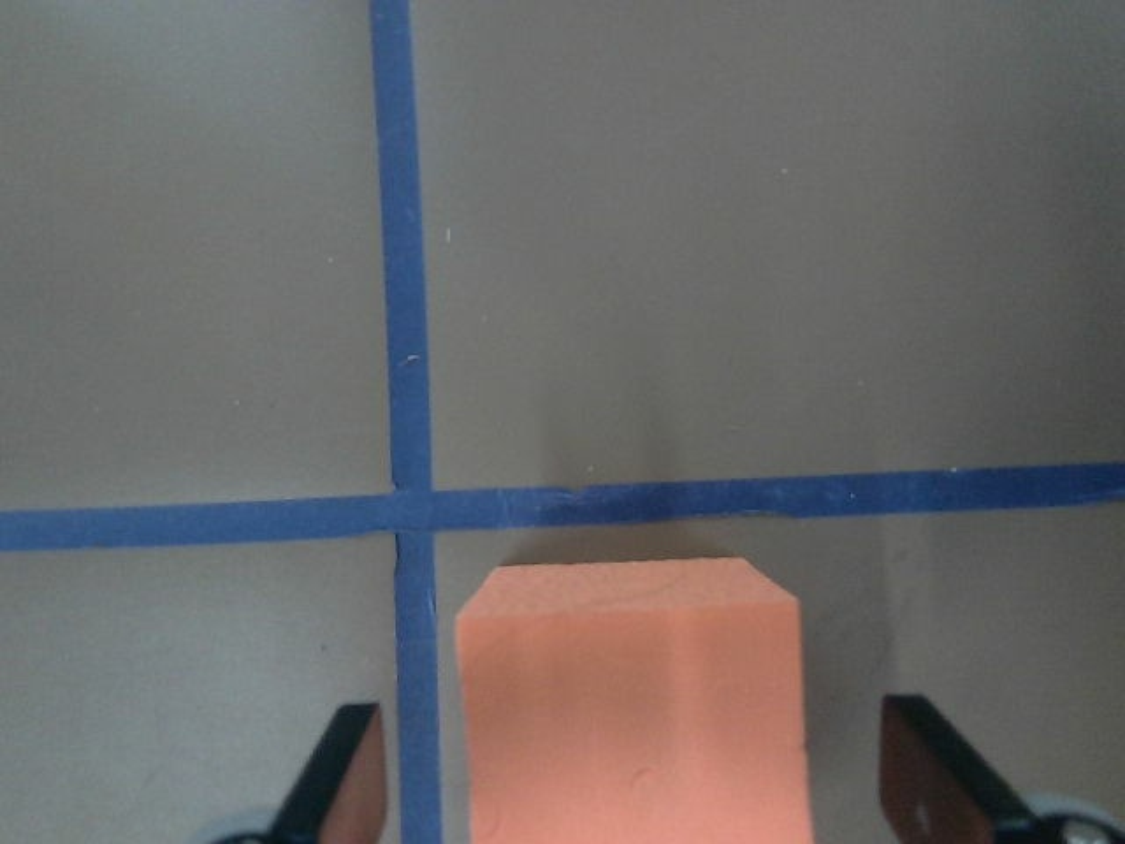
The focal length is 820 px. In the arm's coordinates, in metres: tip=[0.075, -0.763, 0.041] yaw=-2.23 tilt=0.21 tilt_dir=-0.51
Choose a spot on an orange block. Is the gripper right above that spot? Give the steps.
Orange block: at (635, 713)
Spot straight below the gripper: (627, 719)
Error right in the image ≈ 0.001 m
Error up in the image ≈ 0.007 m
Image right, in the arm's axes = (cos(yaw), sin(yaw)) = (cos(-2.23), sin(-2.23)) = (-0.612, -0.790)
Image up, in the arm's axes = (-sin(yaw), cos(yaw)) = (0.790, -0.612)
Move = error right · image right + error up · image up = 0.001 · (-0.612, -0.790) + 0.007 · (0.790, -0.612) = (0.005, -0.005) m
Target = tip + move = (0.075, -0.763) + (0.005, -0.005) = (0.080, -0.768) m
Length of the move = √(0.005² + (-0.005)²) = 0.007 m
Lined up (within 0.02 m)? 0.007 < 0.02, so yes
